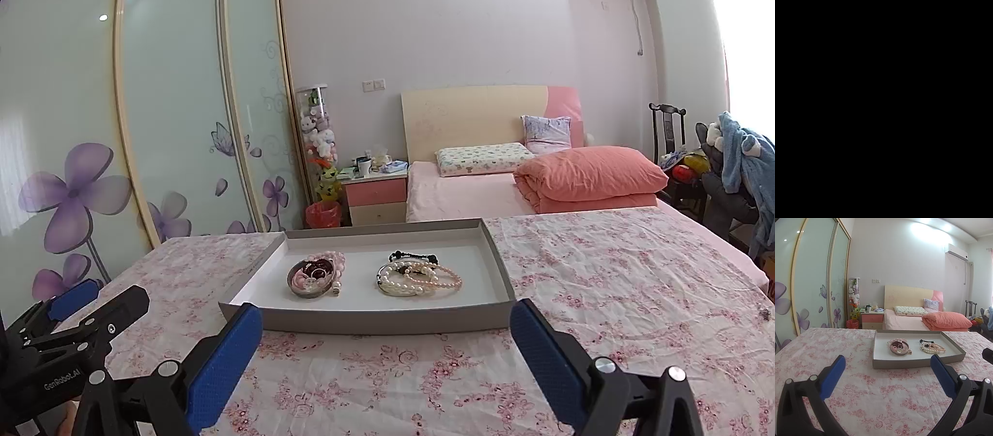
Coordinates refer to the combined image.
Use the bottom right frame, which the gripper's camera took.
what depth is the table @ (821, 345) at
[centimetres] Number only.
36.1
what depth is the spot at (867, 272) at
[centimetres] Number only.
207.1
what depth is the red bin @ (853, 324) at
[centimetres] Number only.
197.3
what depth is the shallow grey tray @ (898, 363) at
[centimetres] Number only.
26.6
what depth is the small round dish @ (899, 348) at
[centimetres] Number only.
35.7
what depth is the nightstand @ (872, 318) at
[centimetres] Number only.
207.8
